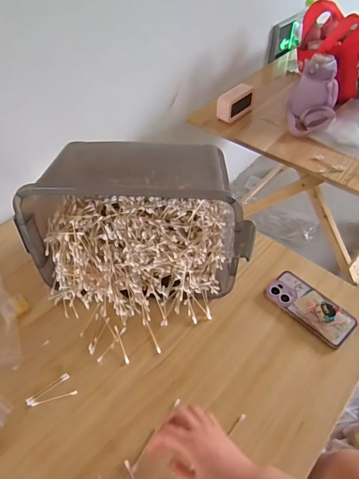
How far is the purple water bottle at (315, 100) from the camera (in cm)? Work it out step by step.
Edge pixels: (316, 54), (307, 135)
Physical size across the view ≈ 24.3 cm
Size in the image = √((316 − 307)² + (135 − 54)²) = 81 px
Focal length ≈ 360 px
Depth = focal length × physical size ÷ size in the image = 360 × 24.3 ÷ 81 = 108.0 cm
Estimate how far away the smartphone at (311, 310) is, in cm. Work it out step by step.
Edge pixels: (274, 280), (348, 337)
Physical size across the view ≈ 17.6 cm
Size in the image = √((348 − 274)² + (337 − 280)²) = 93 px
Depth = focal length × physical size ÷ size in the image = 360 × 17.6 ÷ 93 = 68.1 cm
